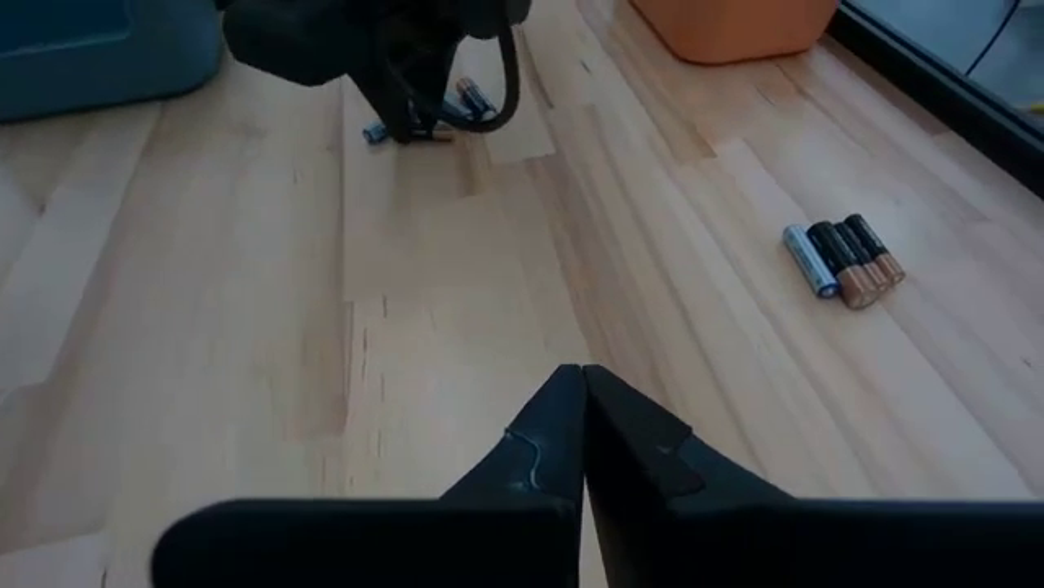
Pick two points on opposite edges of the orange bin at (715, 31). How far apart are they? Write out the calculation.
Physical span ≈ 11.9 cm
Edges: (656, 31), (822, 31)
Apparent span = 822 − 656 = 166 px
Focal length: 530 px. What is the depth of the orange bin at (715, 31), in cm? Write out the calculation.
Depth = focal length × physical span ÷ apparent span = 530 × 11.9 ÷ 166 = 38.0 cm
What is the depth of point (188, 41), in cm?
38.1
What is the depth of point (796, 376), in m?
0.230
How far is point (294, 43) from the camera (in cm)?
23.2
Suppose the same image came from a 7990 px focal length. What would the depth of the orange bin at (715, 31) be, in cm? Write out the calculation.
Depth = focal length × physical span ÷ apparent span = 7990 × 11.9 ÷ 166 = 572.8 cm
